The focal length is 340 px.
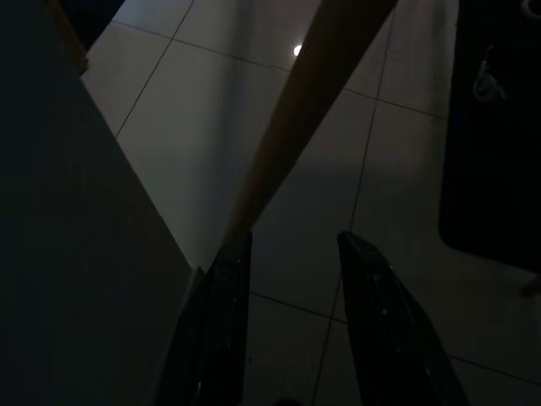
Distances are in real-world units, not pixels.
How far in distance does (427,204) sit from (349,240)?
31.74 inches

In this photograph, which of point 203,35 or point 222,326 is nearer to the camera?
point 222,326

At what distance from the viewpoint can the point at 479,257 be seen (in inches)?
31.52

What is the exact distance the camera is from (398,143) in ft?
2.870

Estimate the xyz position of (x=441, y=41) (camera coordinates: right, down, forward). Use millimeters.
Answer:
(529, -502, 1028)

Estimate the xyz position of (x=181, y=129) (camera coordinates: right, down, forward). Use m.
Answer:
(-0.218, -0.182, 0.831)

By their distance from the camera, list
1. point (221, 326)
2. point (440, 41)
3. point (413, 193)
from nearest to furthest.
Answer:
point (221, 326)
point (413, 193)
point (440, 41)

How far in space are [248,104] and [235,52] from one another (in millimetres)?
175

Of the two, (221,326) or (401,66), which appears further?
(401,66)

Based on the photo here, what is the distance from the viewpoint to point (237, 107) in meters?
0.863

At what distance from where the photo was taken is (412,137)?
885 millimetres

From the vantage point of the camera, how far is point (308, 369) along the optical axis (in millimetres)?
663

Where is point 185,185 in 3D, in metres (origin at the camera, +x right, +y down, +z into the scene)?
(-0.196, -0.042, 0.784)

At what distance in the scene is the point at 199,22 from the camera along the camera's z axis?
0.951 meters

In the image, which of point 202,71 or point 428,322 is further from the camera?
point 202,71

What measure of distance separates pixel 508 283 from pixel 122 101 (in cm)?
104.2

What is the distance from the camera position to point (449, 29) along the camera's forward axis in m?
1.053

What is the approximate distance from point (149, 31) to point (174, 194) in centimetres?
49.5

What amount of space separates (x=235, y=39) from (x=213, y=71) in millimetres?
129

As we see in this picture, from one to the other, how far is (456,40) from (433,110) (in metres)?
0.295

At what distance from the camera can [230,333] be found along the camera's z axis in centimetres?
6.9

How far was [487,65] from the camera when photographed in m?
0.951

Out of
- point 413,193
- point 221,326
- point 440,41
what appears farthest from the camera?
point 440,41
